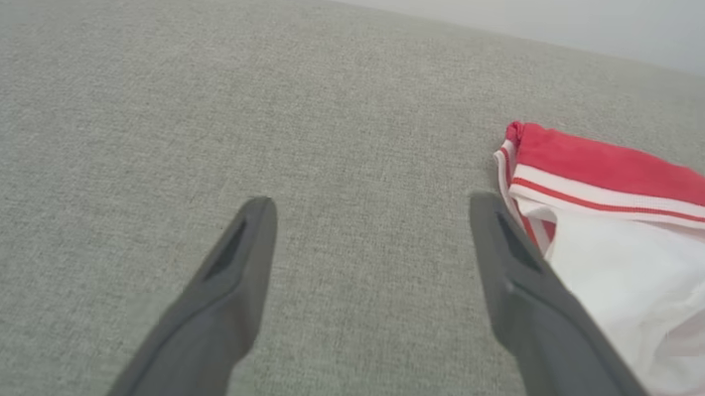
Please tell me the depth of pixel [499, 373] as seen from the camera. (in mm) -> About 185 millimeters
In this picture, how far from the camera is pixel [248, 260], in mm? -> About 87 millimeters
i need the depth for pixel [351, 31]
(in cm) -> About 37.4 centimeters
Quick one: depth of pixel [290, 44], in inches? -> About 13.5 inches
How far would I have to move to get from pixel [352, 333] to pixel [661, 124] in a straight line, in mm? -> About 260 millimeters
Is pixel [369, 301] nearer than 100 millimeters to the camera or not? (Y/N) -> N
